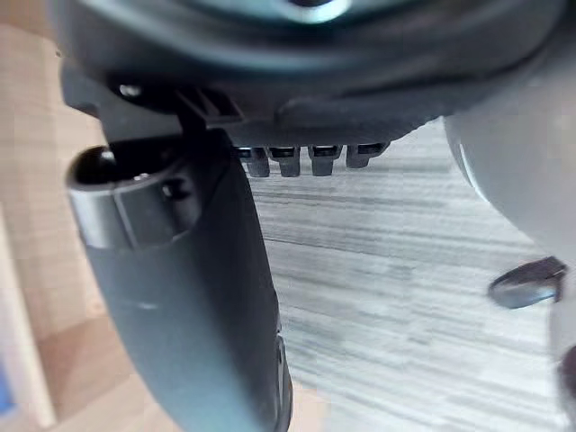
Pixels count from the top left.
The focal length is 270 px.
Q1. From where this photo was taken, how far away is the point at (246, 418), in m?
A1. 0.065

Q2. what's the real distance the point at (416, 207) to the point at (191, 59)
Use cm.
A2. 60.5

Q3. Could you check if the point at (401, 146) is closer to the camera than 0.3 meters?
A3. No

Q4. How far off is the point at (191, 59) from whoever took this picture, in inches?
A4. 1.6

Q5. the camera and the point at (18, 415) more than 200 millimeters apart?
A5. Yes

